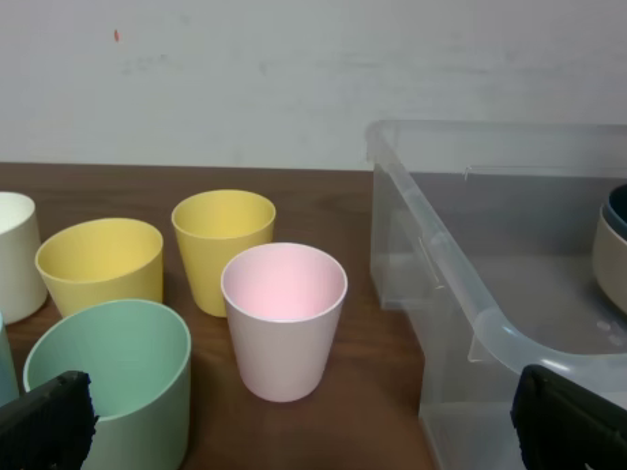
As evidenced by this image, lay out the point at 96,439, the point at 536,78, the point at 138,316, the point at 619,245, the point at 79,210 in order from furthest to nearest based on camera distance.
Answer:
the point at 536,78
the point at 79,210
the point at 619,245
the point at 138,316
the point at 96,439

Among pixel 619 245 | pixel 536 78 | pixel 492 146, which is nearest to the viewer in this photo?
pixel 619 245

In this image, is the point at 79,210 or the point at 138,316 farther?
the point at 79,210

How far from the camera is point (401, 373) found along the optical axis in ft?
1.03

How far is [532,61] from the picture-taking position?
0.54 m

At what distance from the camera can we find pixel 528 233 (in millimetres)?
425

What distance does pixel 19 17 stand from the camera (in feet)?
1.60

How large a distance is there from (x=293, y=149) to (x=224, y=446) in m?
0.41

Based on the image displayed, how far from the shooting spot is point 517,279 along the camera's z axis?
0.41 metres

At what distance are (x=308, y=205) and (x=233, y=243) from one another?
0.23m

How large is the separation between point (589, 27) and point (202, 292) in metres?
0.53

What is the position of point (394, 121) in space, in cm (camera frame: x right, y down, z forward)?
(6.5, -9.1, 36.0)

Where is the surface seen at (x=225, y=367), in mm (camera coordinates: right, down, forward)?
(-62, 93, 309)

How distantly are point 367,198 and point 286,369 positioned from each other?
0.32 m

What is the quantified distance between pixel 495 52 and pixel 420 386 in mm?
416

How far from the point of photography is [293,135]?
0.57 meters

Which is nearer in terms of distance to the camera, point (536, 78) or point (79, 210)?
point (79, 210)

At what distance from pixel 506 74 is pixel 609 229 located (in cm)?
27.1

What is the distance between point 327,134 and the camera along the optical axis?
57.5 centimetres

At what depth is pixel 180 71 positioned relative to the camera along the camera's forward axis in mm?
526

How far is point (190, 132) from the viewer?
0.57m

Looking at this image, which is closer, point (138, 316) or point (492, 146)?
point (138, 316)

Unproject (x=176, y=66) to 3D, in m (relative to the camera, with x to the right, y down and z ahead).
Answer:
(-0.165, -0.203, 0.523)
